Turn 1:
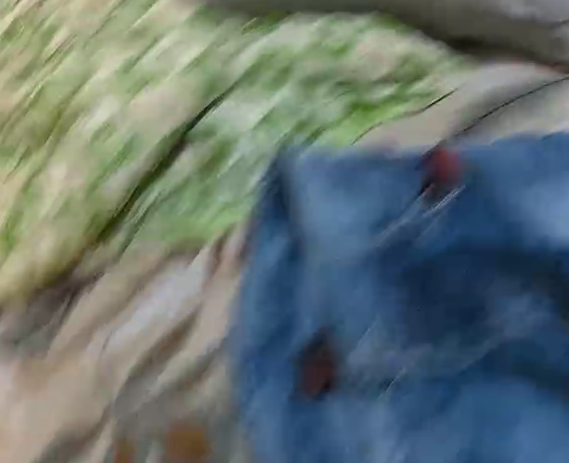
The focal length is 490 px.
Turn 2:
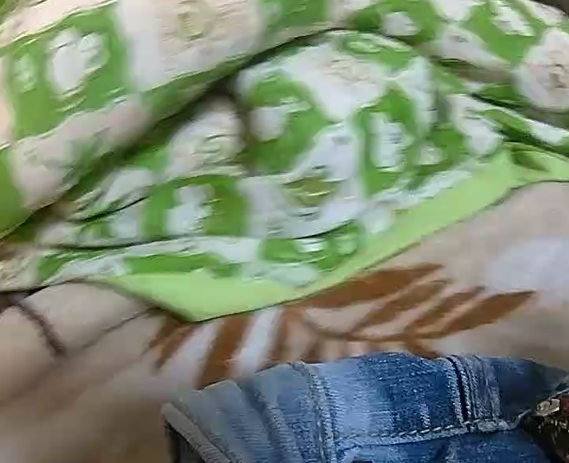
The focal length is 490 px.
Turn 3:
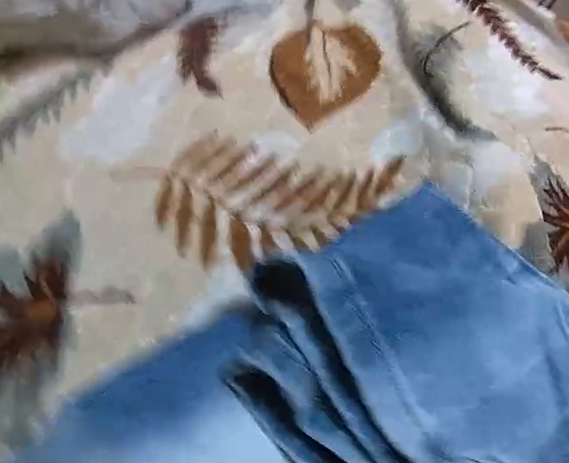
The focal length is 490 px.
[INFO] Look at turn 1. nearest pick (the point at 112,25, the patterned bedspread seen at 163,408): The patterned bedspread seen at 163,408.
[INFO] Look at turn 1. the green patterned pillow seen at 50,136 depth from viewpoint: 37.2 centimeters.
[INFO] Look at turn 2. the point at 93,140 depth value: 16.5 centimeters.
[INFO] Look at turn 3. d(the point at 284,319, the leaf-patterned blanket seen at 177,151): 18.5 centimeters.
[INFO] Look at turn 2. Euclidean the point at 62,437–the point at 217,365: 6.2 centimeters.
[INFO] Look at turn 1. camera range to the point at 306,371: 24.6 centimeters.
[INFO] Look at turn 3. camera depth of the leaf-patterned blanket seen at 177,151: 33.9 centimeters.
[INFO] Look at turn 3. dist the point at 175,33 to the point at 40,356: 32.6 centimeters.
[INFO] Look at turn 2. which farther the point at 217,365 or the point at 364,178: The point at 364,178.
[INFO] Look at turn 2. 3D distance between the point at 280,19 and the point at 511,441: 17.0 centimeters.
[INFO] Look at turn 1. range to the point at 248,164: 38.2 centimeters.
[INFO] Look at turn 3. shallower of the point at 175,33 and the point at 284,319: The point at 284,319.
